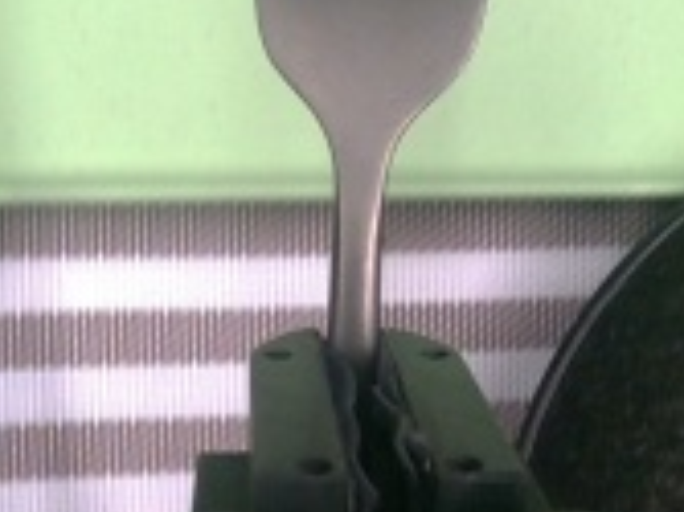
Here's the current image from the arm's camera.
depth at the surface at column 75, row 509 ... 6.9 inches
farther target (the tray at column 22, row 43, the fork at column 374, row 83) ... The tray
camera-to-surface at column 239, row 235 distance ... 7.5 inches
distance camera to the surface at column 276, row 79 ... 7.6 inches
d(the tray at column 22, row 43, the fork at column 374, row 83) ... 4.4 inches
range to the surface at column 616, row 358 ... 7.4 inches
depth reading for the surface at column 530, row 141 ... 8.2 inches
measured distance the surface at column 530, row 141 to the surface at column 276, row 79 ... 2.3 inches
